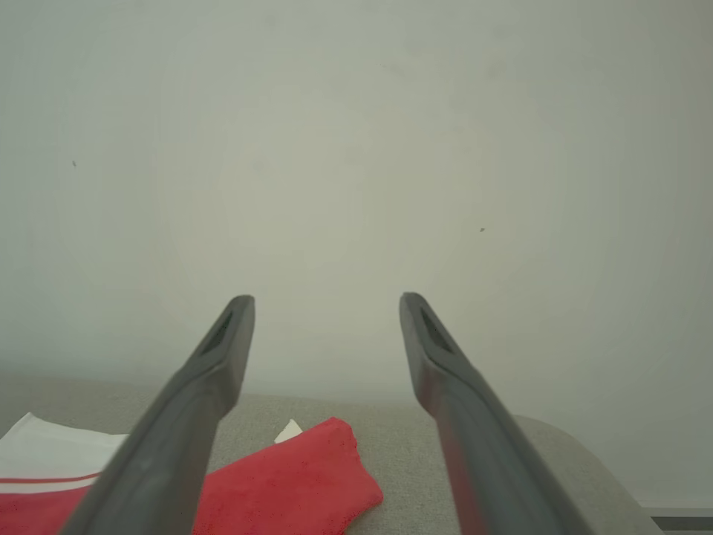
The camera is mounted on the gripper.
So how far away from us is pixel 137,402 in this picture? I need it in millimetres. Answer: 374
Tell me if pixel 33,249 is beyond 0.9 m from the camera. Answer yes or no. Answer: no
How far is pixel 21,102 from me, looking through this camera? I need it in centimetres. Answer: 47.6
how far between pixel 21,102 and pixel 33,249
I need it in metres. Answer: 0.207
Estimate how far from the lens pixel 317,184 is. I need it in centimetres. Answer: 50.2
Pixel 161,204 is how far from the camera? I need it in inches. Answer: 19.9
